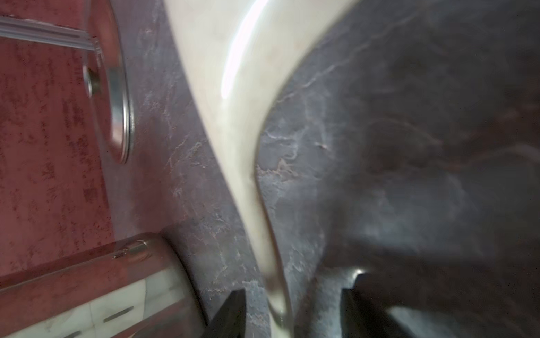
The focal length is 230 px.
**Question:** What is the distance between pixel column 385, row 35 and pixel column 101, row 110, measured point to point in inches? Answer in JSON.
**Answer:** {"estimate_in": 19.6}

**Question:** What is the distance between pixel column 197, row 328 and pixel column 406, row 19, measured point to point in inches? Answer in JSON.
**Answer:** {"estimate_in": 9.8}

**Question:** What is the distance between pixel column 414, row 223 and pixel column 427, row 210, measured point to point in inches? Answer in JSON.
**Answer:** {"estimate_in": 0.2}

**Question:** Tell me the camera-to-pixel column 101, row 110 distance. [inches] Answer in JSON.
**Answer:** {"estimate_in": 17.3}

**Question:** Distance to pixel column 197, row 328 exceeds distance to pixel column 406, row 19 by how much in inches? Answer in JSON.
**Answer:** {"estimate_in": 5.8}

